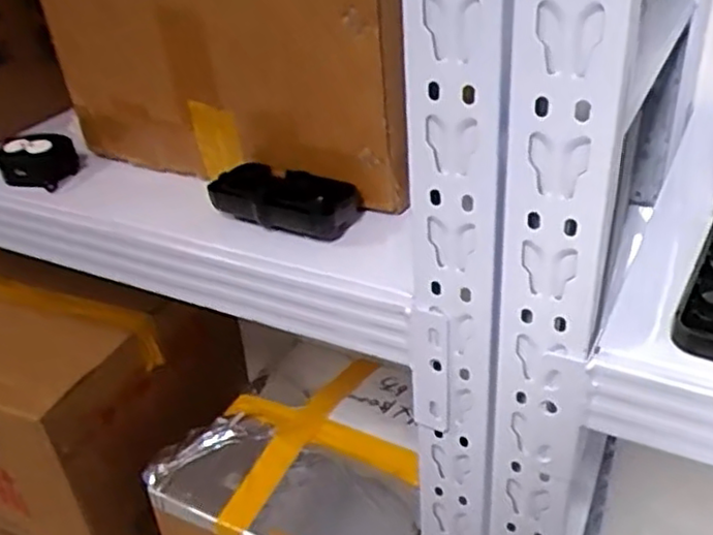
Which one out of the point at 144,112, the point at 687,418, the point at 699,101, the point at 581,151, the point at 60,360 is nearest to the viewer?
the point at 581,151

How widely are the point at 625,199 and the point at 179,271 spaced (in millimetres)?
466

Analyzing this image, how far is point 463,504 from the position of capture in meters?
0.514

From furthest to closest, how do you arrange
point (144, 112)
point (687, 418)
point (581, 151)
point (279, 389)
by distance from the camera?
point (279, 389) > point (144, 112) > point (687, 418) > point (581, 151)

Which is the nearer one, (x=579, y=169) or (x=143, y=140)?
(x=579, y=169)

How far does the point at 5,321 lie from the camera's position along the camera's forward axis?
1.021 meters

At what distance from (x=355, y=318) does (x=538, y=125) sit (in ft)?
0.601

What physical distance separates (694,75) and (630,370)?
410 millimetres

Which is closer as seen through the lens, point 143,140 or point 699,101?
point 143,140

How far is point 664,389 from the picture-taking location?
0.378 metres

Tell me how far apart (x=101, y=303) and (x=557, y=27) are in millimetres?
822

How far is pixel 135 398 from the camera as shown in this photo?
0.963 meters

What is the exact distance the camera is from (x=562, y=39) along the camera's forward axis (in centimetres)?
31.6

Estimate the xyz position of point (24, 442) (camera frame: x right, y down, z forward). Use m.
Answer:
(-0.394, 0.208, 0.861)

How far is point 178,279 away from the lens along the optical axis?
0.528m

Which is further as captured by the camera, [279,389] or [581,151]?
[279,389]

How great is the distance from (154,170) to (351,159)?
0.195m

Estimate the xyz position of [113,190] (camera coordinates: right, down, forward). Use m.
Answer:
(-0.204, -0.065, 0.609)

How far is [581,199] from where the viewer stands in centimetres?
35.0

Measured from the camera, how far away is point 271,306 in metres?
0.503

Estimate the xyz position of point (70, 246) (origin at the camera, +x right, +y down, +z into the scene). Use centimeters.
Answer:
(-22.8, -1.7, 57.9)

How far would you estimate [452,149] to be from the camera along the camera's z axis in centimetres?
37.5

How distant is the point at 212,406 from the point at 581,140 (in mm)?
793
